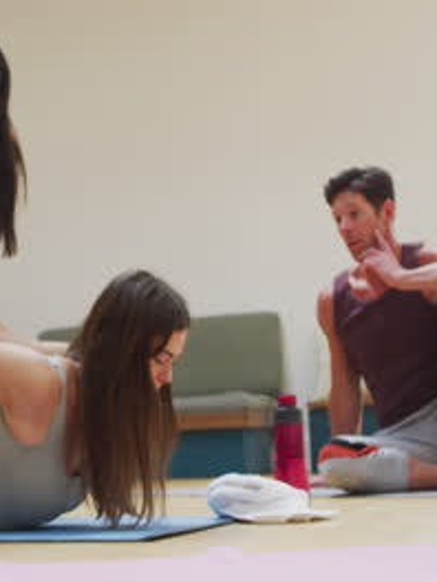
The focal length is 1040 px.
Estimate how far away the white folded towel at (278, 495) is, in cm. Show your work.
Edges: (211, 509), (332, 510)
Physical size ≈ 23.6 cm
Size in the image = √((332 − 211)² + (510 − 509)²) = 121 px
Distance = focal length × physical size ÷ size in the image = 1040 × 23.6 ÷ 121 = 202.8 cm
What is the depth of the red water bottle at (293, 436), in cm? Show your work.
Edges: (283, 393), (292, 486)
Physical size ≈ 23.1 cm
Size in the image = √((292 − 283)² + (486 − 393)²) = 93 px
Distance = focal length × physical size ÷ size in the image = 1040 × 23.1 ÷ 93 = 258.3 cm
